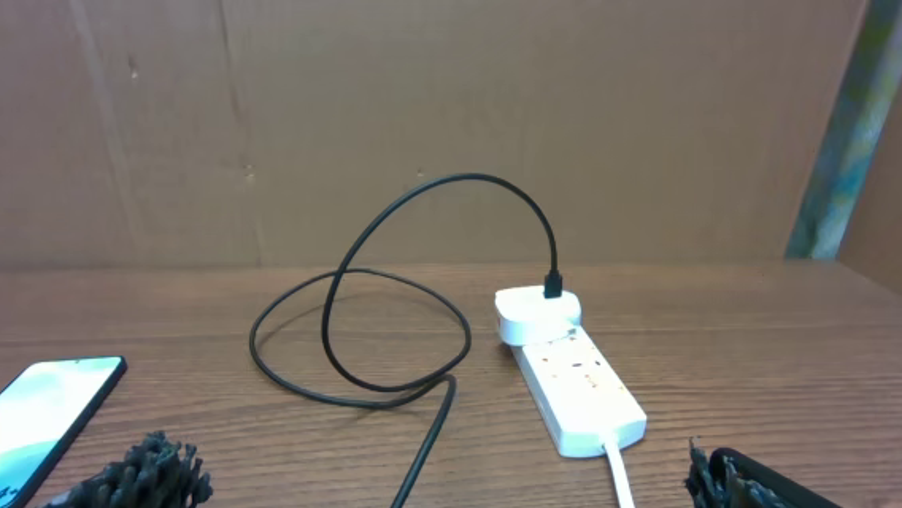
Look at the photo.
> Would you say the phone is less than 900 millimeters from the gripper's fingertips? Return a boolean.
true
